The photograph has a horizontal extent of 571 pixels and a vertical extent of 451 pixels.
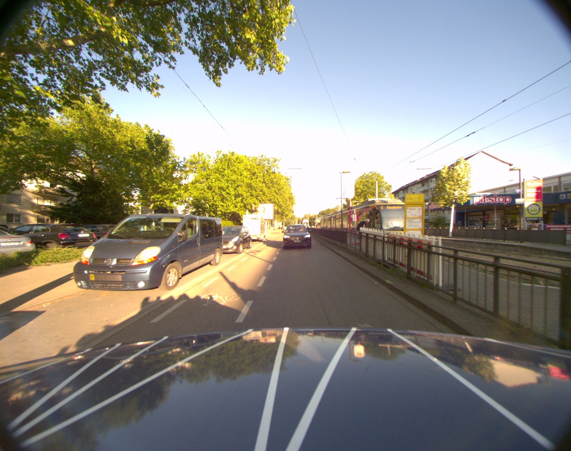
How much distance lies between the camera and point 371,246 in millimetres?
7310

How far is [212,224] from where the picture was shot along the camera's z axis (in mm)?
7587

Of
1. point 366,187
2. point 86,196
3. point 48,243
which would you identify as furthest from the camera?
point 366,187

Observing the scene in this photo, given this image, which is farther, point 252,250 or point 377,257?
point 252,250

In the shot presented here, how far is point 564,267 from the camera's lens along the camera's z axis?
7.32m

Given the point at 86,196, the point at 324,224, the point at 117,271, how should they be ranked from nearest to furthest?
the point at 117,271
the point at 86,196
the point at 324,224

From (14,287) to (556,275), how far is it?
15396 millimetres

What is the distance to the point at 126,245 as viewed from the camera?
186 inches

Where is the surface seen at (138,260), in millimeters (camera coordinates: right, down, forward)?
(-3200, 708, 4317)

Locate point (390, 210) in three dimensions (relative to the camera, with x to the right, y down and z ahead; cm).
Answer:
(711, -120, 1371)

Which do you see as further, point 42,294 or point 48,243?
point 48,243

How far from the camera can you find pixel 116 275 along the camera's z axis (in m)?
4.08

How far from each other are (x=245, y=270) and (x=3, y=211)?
4126 cm

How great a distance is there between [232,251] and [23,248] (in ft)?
25.3

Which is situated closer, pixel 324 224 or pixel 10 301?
pixel 10 301

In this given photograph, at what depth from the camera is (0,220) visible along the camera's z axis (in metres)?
26.6

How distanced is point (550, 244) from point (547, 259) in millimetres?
3464

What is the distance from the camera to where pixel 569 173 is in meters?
28.2

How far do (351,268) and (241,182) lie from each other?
3254 cm

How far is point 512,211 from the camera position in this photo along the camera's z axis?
37.3 meters

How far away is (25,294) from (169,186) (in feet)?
32.0

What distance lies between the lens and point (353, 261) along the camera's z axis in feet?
27.6

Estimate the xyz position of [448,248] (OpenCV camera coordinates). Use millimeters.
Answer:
(10746, 1365, 13299)
